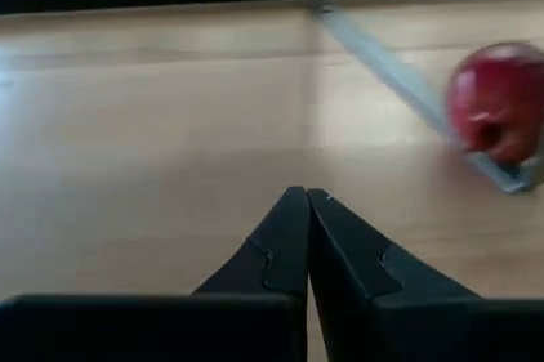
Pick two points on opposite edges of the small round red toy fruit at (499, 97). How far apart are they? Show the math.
Real span ≈ 5.0 cm
Edges: (477, 151), (522, 43)
Apparent span = √((522 - 477)² + (151 - 43)²) = 117 px
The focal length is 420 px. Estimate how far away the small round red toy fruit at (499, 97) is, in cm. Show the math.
Distance from the camera = focal length · real span / apparent span = 420 · 5.0 / 117 = 17.9 cm
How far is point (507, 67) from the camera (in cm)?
17.3
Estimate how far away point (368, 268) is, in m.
0.063
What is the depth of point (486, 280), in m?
0.136
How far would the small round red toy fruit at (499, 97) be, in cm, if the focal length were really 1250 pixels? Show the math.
Distance from the camera = focal length · real span / apparent span = 1250 · 5.0 / 117 = 53.4 cm
